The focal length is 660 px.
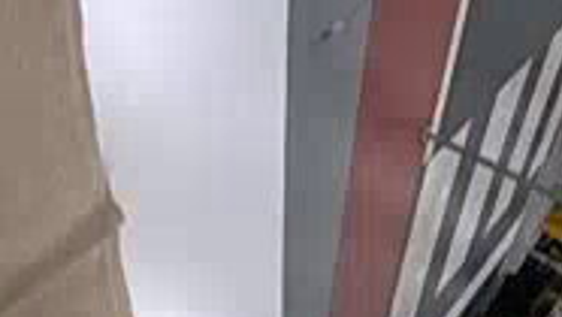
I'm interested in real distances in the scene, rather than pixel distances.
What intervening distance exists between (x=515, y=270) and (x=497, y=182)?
396.5cm

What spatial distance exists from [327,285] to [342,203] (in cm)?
56.6

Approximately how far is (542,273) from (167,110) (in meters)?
9.945

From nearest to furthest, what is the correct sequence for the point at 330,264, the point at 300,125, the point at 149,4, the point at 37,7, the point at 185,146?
the point at 37,7 < the point at 149,4 < the point at 185,146 < the point at 300,125 < the point at 330,264

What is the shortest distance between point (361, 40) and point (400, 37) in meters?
0.350

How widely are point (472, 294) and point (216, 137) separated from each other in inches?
293.96

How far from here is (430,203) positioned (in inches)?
172.89

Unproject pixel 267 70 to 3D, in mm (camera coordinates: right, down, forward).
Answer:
(-11, -68, 502)

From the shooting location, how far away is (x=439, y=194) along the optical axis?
447.4 cm

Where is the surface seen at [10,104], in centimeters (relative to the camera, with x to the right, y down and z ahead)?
(-12.8, -2.6, 30.3)

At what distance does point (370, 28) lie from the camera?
248.0cm

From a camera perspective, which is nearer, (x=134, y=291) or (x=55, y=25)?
(x=55, y=25)

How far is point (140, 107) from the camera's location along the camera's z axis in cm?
41.2

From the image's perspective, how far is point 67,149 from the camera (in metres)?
0.344

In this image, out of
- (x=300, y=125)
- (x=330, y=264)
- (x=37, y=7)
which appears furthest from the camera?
(x=330, y=264)

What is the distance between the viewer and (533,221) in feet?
27.572

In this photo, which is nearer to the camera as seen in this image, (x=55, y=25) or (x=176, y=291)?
(x=55, y=25)

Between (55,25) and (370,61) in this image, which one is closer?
(55,25)

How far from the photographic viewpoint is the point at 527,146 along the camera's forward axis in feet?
19.852

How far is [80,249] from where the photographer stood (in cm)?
38.9

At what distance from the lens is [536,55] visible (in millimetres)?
4889

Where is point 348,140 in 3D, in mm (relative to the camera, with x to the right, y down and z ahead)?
(284, -79, 2795)

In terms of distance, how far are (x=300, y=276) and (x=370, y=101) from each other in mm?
883
